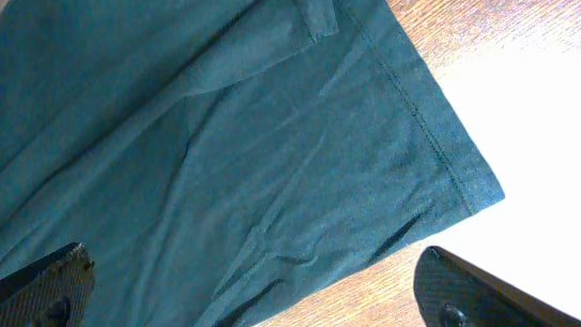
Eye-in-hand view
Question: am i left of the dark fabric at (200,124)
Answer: no

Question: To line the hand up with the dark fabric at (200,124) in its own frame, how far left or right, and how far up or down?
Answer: You'd move 0.043 metres to the left and 0.034 metres down.

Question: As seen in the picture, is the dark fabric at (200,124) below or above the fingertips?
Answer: In the picture, the dark fabric at (200,124) is above the fingertips.

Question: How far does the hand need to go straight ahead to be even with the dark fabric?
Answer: 0.178 metres along the approach axis.

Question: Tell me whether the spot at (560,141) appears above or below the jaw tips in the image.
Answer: The spot at (560,141) appears above the jaw tips in the image.

